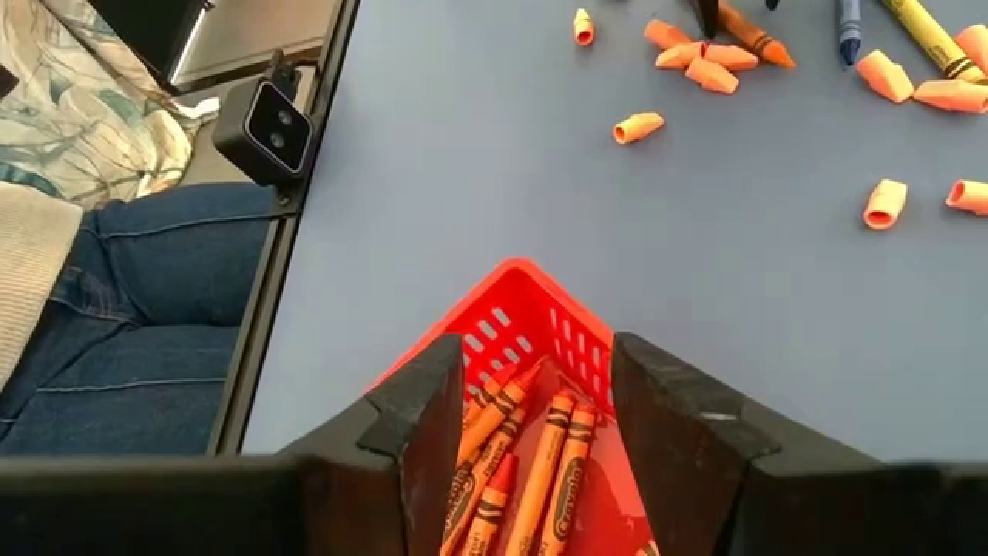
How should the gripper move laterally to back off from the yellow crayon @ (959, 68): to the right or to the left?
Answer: left
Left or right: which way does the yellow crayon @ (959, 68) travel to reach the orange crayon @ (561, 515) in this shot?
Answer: left
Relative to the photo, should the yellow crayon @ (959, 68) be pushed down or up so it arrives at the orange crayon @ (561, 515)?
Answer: down
